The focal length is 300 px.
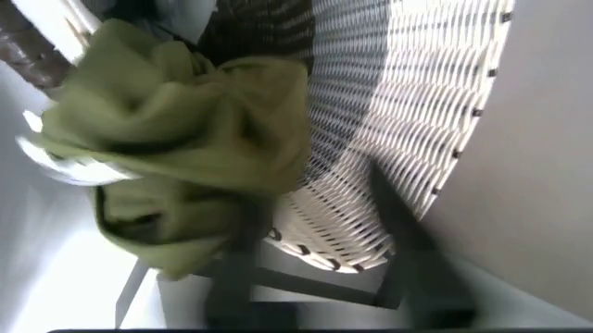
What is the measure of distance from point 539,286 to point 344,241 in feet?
1.821

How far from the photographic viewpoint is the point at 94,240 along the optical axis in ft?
1.859

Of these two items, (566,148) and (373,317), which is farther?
(373,317)

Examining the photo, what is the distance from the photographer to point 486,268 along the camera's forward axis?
65.8 cm

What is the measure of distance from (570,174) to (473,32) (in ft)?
1.747

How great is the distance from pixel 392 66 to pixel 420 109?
7.5 cm

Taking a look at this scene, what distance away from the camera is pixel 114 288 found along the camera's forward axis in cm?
60.4

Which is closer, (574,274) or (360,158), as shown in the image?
(360,158)

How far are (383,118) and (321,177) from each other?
10.7 cm

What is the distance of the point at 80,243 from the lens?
1.826ft

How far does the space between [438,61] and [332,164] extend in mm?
172

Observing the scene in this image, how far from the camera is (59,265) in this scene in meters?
0.550

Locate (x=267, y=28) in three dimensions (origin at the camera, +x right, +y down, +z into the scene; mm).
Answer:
(-48, -254, 546)

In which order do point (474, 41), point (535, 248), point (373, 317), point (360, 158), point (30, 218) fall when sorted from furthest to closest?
point (373, 317) > point (535, 248) > point (30, 218) > point (360, 158) > point (474, 41)

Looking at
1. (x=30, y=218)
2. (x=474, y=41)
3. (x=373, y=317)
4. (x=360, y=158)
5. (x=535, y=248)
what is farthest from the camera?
(x=373, y=317)

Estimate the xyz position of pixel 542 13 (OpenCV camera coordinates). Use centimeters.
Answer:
(61.0, -37.7, 72.4)

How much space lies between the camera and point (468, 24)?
279 mm

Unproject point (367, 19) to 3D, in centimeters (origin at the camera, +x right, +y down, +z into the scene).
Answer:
(9.6, -19.3, 38.9)

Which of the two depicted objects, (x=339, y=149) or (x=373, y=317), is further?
(x=373, y=317)

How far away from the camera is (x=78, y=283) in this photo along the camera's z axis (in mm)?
573

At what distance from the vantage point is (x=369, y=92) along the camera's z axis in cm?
39.3

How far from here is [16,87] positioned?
1.495ft

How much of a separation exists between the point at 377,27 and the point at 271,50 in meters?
0.231
